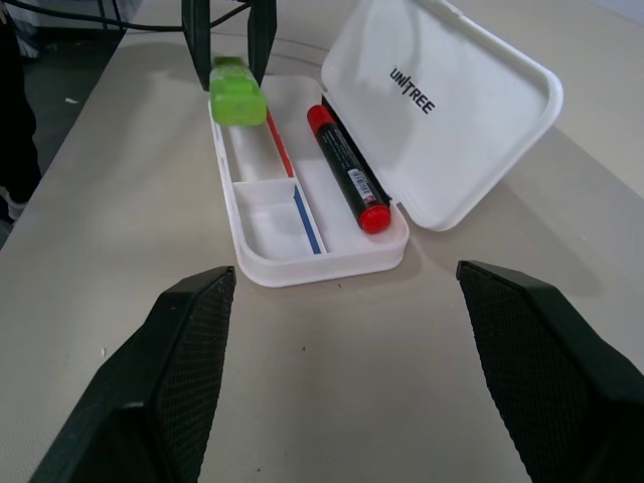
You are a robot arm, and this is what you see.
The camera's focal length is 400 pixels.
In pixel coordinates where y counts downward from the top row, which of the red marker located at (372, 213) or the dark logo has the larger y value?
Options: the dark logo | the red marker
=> the red marker
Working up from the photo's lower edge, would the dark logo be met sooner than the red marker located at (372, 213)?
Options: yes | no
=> no
